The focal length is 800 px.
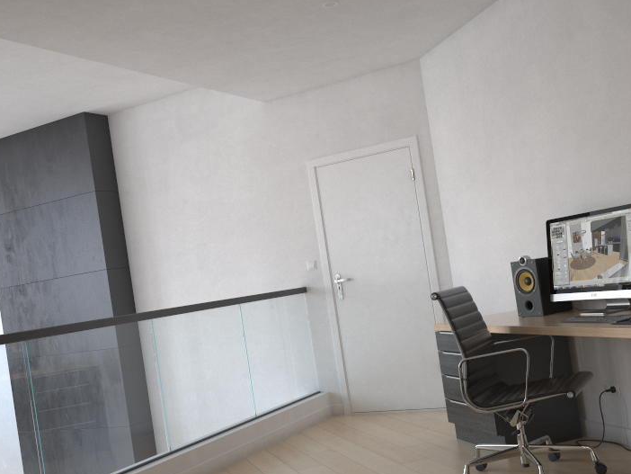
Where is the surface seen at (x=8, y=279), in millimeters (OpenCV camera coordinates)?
(-3091, 424, 7924)

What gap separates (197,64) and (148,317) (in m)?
1.77

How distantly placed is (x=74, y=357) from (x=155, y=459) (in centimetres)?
88

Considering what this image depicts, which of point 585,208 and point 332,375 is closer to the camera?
point 585,208

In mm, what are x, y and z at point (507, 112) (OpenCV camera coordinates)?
(1212, -781, 5129)

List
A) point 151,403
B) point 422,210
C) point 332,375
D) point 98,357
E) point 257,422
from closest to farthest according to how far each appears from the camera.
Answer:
point 98,357 → point 151,403 → point 257,422 → point 422,210 → point 332,375

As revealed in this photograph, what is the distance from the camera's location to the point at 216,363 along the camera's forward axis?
5.45 m

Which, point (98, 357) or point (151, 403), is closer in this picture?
point (98, 357)

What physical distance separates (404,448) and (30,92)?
4.12m

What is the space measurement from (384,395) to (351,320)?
0.66 m

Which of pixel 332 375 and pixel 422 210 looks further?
pixel 332 375

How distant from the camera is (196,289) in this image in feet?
23.7

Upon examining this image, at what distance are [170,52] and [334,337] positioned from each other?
8.92ft

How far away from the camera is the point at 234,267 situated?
704 centimetres

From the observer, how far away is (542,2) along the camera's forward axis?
15.3 ft

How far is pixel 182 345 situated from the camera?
516 cm

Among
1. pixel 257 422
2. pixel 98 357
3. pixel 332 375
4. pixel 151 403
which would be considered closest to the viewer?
pixel 98 357

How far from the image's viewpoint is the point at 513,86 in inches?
198

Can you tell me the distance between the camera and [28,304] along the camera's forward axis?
780 centimetres

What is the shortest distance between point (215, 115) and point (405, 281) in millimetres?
2289

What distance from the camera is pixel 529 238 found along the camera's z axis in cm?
505

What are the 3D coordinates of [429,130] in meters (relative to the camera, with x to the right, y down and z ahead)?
(0.87, -0.81, 6.18)

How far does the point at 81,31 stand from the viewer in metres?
4.47
